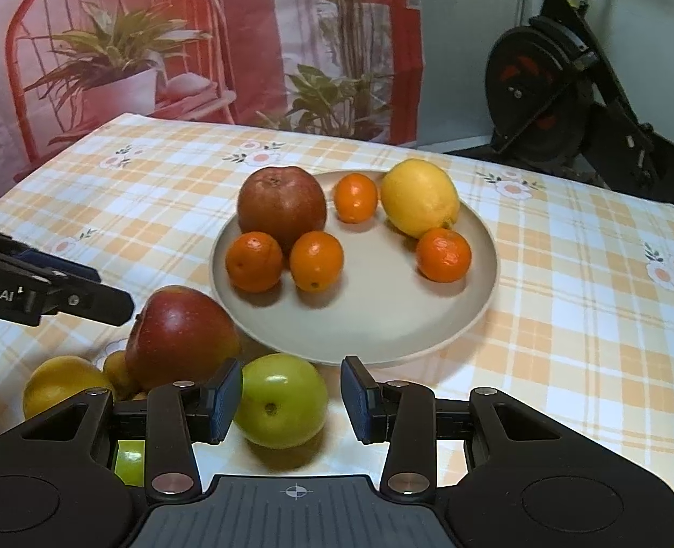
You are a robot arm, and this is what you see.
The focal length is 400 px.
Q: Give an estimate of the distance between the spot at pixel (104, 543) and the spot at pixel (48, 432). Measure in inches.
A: Close to 1.5 in.
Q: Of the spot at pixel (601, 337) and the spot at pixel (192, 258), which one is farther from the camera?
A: It would be the spot at pixel (192, 258).
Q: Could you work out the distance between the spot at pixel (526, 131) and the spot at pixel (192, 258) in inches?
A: Straight line: 49.3 in.
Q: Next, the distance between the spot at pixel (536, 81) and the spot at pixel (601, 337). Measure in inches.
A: roughly 44.2 in
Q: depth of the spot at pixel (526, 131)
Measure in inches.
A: Around 46.6 in.
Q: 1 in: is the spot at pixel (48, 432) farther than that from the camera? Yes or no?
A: Yes.
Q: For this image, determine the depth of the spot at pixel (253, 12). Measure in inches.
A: 25.2 in from the camera.
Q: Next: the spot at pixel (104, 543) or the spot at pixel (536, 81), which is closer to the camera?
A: The spot at pixel (104, 543).
